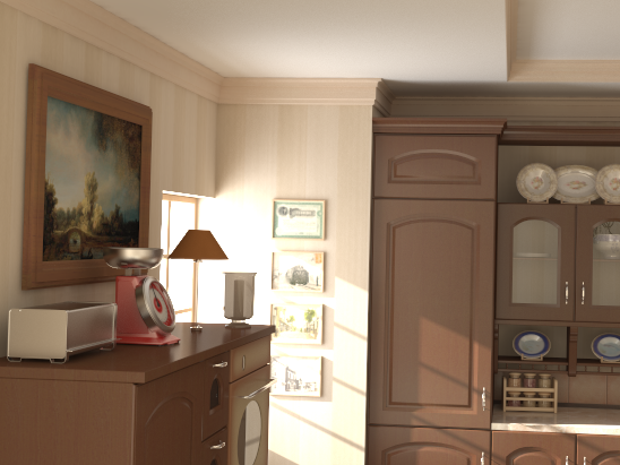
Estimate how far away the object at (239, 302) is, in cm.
406.9
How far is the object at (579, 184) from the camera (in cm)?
530.2
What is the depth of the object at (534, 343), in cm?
530.6
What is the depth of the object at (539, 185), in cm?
527.0
